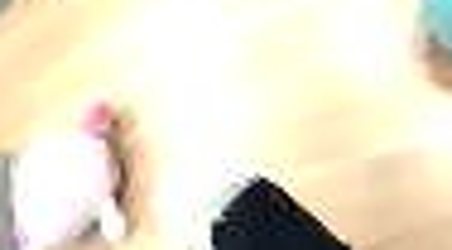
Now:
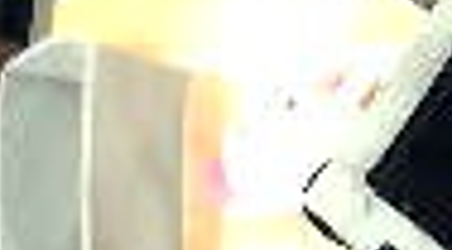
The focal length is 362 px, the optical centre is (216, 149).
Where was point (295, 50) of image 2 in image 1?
[73, 108]
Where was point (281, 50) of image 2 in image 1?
[64, 113]
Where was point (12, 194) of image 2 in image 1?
out of view
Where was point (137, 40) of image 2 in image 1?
out of view
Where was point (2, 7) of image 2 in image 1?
out of view
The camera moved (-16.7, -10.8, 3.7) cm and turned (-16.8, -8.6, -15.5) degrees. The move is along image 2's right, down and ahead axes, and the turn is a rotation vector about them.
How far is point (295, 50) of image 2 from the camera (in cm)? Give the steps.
Same point in image 1: (73, 108)
Lens distortion: too large to triangulate
Estimated depth ~ 38.7 cm
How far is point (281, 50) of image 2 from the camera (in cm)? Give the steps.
Same point in image 1: (64, 113)
Lens distortion: too large to triangulate
Estimated depth ~ 39.6 cm
